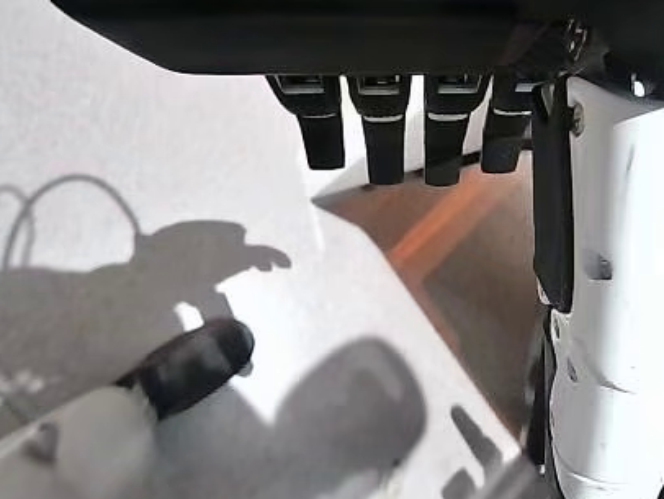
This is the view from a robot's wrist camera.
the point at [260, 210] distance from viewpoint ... 0.60 meters
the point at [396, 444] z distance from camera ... 0.60 meters
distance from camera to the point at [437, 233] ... 0.66 meters
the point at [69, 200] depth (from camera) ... 0.55 meters
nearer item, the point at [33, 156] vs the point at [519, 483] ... the point at [33, 156]
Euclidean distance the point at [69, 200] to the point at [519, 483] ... 0.59 meters
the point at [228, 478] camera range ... 0.55 meters
